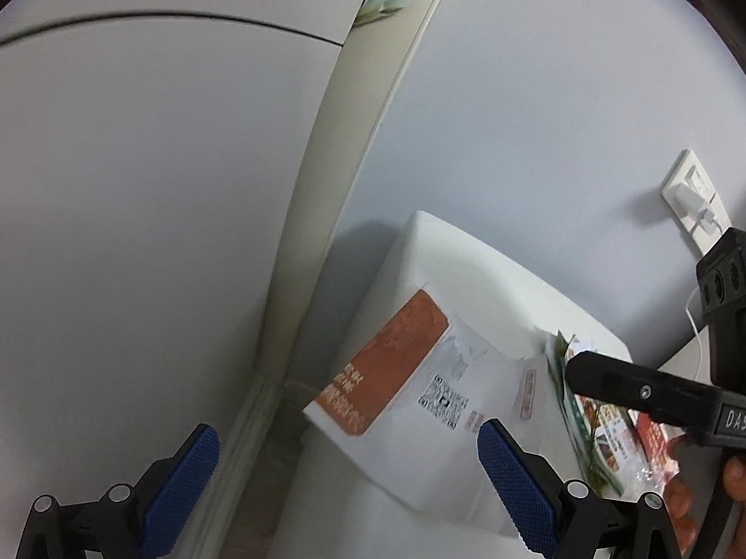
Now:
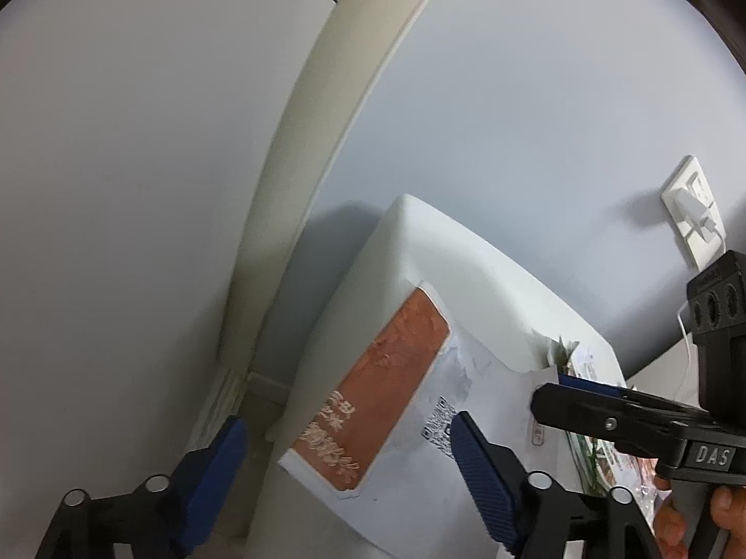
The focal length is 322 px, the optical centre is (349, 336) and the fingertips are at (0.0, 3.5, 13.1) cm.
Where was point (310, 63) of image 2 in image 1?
[328, 97]
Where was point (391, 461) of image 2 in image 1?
[391, 418]
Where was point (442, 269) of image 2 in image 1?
[447, 273]
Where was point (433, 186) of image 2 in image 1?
[444, 201]
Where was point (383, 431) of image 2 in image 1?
[386, 396]
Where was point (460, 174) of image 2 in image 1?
[467, 189]
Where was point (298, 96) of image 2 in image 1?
[320, 127]
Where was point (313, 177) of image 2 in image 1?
[338, 197]
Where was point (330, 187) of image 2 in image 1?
[353, 206]
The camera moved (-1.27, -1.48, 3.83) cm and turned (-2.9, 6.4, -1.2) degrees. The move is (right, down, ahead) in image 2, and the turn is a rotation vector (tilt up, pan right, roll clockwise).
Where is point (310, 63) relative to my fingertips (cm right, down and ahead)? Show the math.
In image 1: (328, 97)
Lens distortion: too large to triangulate
Estimated depth ≈ 18.7 cm
Right of the camera ≈ -3.1 cm
Down from the camera ≈ -22.0 cm
From the fingertips = (right, down, depth) - fingertips = (-3.1, -22.0, 18.7) - (0.0, 3.5, 13.1) = (-3.1, -25.5, 5.6) cm
Between the fingers? no
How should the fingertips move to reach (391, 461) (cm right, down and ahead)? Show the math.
In image 1: (391, 418)
Lens distortion: too large to triangulate
Estimated depth ≈ 11.1 cm
Right of the camera ≈ 1.5 cm
Down from the camera ≈ 4.6 cm
From the fingertips = (right, down, depth) - fingertips = (1.5, 4.6, 11.1) - (0.0, 3.5, 13.1) = (1.5, 1.1, -2.0) cm
Between the fingers? yes
